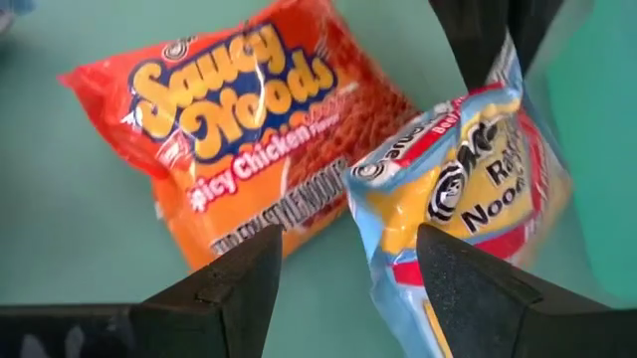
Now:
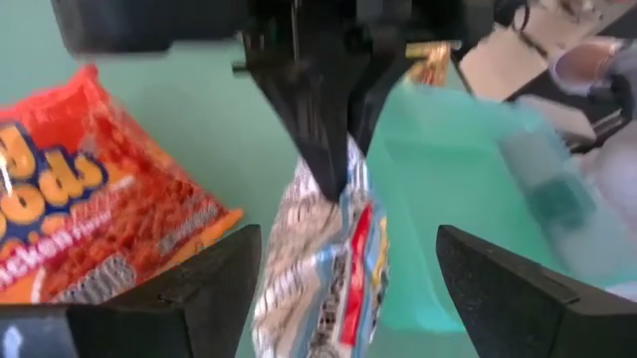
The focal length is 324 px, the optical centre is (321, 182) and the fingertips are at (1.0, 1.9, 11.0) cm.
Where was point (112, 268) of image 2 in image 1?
[337, 170]
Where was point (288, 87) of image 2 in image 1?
out of view
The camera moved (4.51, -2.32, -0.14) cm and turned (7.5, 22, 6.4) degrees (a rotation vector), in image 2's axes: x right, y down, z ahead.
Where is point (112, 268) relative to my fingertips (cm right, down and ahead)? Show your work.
Match in image 1: (337, 170)
Lens distortion: small
Without the rotation = (337, 170) rotated by (-7.5, -22, -6.4) degrees = (209, 219)
Disparity in x = 209 - 112 = 97 px
Pixels from centre = 209 - 321 = -112 px
Depth = (focal length × move right - pixels from centre × move ahead) / disparity = (324 × 4.51 - (-112) × (-0.14)) / 97 = (1461.24 - 15.68) / 97 = 1445.56 / 97 = 14.9 cm
Right of the camera ≈ -9.8 cm
Down from the camera ≈ 4.0 cm
Offset = (right, down, depth) - fingertips = (-9.8, 4.0, 14.9) - (1.0, 1.9, 11.0) = (-10.8, 2.1, 3.9) cm
Between the fingers? no
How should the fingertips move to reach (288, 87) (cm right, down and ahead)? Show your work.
Match in image 1: out of view, so can't triangulate
Depth by eye ≈ 14.4 cm
Right of the camera = (x - centre x) × depth / focal length = (288 - 321) × 14.4 / 324 = -1.5 cm
Down from the camera = (y - centre y) × depth / focal length = (87 - 182) × 14.4 / 324 = -4.2 cm
Offset = (right, down, depth) - fingertips = (-1.5, -4.2, 14.4) - (1.0, 1.9, 11.0) = (-2.5, -6.1, 3.4) cm
Between the fingers? no
